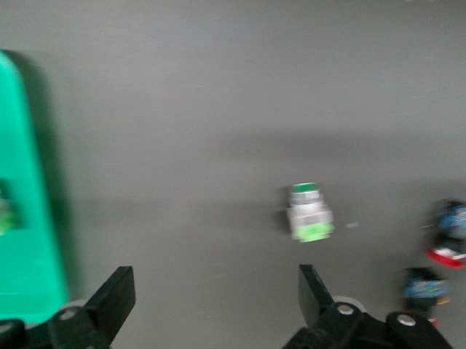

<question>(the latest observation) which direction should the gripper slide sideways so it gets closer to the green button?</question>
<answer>Right</answer>
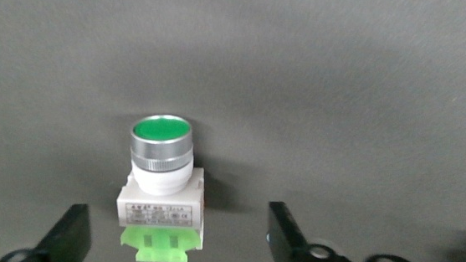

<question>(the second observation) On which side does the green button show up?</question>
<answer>Left</answer>
